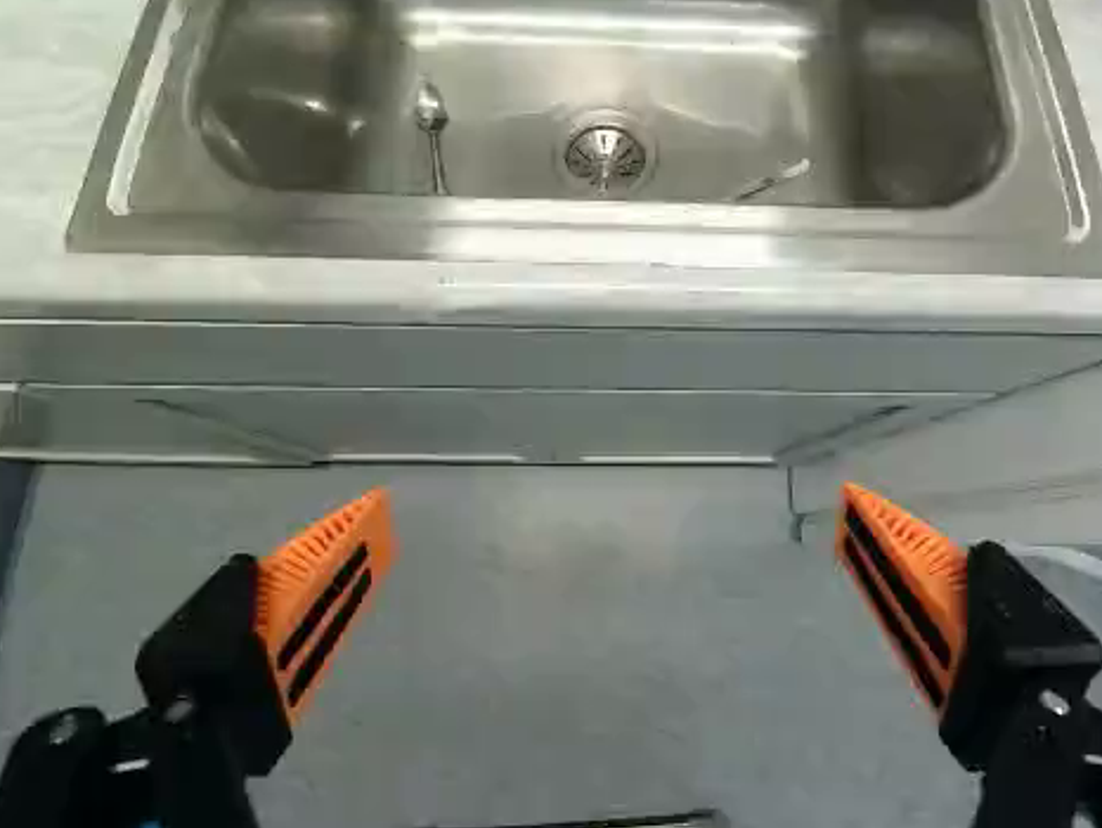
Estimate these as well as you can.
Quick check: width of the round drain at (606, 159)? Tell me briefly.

Somewhere near 8.5 centimetres.

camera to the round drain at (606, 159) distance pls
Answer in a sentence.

I'd say 60.4 centimetres.

